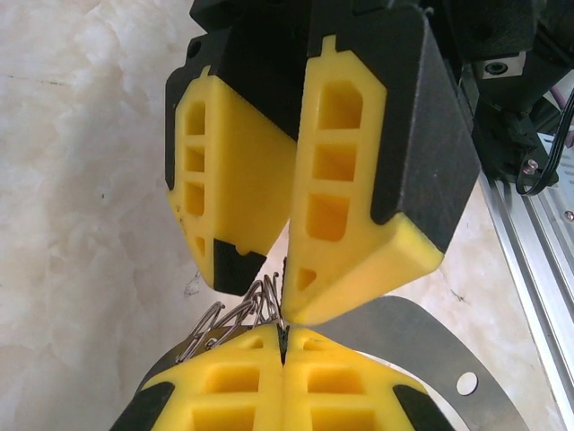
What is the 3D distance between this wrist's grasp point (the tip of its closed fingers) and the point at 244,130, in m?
0.063

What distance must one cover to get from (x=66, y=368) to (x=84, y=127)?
0.459 ft

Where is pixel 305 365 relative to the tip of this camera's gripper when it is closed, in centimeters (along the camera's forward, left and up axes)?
(-2.3, -0.4, 0.5)

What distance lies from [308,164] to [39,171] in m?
0.184

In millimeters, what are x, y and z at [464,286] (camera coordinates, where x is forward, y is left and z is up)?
(229, -120, -45)

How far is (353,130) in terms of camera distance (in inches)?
2.75

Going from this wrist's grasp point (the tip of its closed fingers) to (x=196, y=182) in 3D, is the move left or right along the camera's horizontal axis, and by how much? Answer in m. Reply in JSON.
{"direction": "left", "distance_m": 0.026}

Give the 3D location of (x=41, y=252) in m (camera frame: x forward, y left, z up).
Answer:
(0.174, 0.119, -0.017)

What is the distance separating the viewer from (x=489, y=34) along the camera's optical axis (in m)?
0.086

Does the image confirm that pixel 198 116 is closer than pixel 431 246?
No

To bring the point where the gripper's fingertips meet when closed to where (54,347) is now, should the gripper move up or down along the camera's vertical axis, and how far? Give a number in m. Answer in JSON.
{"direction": "down", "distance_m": 0.023}

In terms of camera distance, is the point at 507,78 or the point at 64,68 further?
the point at 507,78

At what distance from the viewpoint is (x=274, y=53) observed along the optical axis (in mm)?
114

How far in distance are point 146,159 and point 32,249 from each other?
0.258 feet

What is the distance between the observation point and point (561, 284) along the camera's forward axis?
25.0 centimetres

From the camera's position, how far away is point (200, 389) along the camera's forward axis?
0.211 ft

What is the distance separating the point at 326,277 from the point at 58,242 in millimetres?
161

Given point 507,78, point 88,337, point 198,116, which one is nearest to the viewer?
point 198,116

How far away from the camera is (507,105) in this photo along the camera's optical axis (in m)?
0.317

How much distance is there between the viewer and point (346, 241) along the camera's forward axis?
7.2 centimetres

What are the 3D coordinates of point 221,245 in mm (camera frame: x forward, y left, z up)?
(104, 17, -8)

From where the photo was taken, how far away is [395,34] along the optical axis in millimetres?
64

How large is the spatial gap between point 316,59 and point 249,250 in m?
0.062

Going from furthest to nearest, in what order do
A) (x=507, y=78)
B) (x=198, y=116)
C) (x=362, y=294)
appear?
(x=507, y=78) > (x=198, y=116) > (x=362, y=294)

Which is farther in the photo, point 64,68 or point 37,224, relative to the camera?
point 64,68

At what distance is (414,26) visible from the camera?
61mm

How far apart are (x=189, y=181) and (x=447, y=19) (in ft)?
0.261
